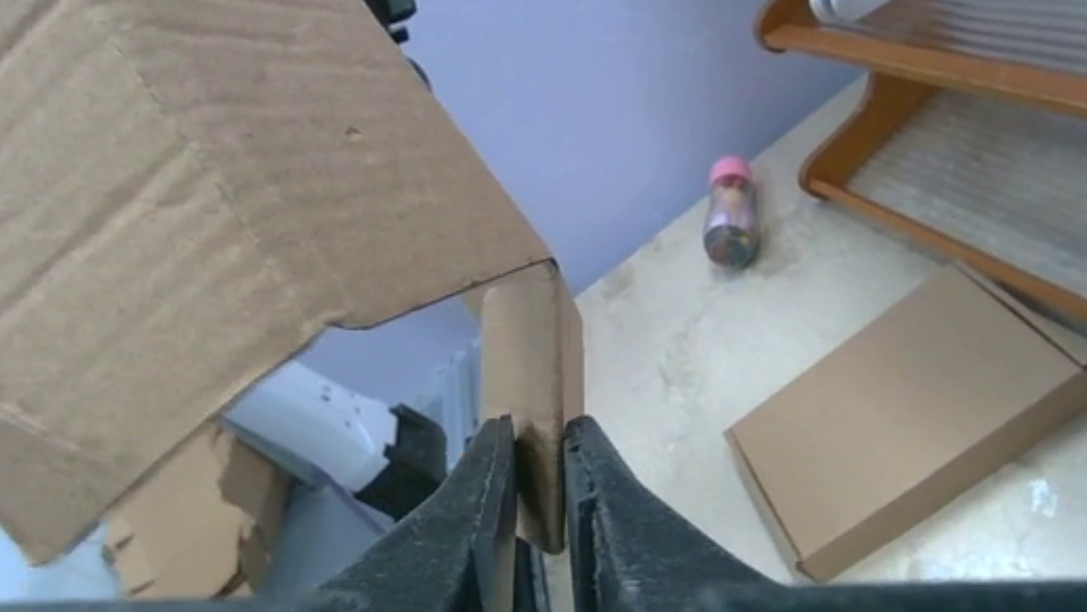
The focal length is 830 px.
**Question:** Actual length of the paper box at (x=951, y=381), please. Answer in cm. Tell me briefly.
**Answer:** At its longest, the paper box at (x=951, y=381) measures roughly 20.3 centimetres.

**Question:** If I'm looking through this camera, how far away is the paper box at (x=951, y=381) (cm)? Tell me briefly.
**Answer:** The paper box at (x=951, y=381) has a depth from the camera of 50.7 centimetres.

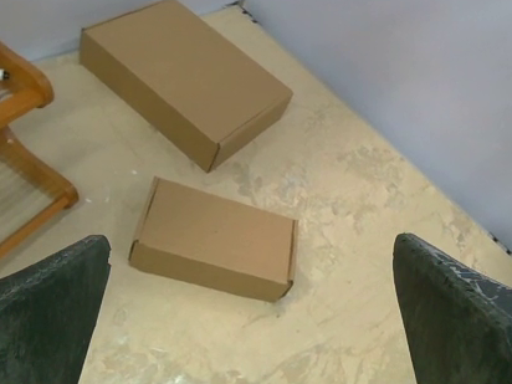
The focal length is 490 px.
**Question:** Actual length of the box at (x=162, y=60), please. Answer in cm. Tell me briefly.
**Answer:** At its longest, the box at (x=162, y=60) measures roughly 26.7 centimetres.

**Question:** If I'm looking through this camera, how far away is the box at (x=162, y=60) (cm)? Tell me briefly.
**Answer:** The box at (x=162, y=60) has a depth from the camera of 68.7 centimetres.

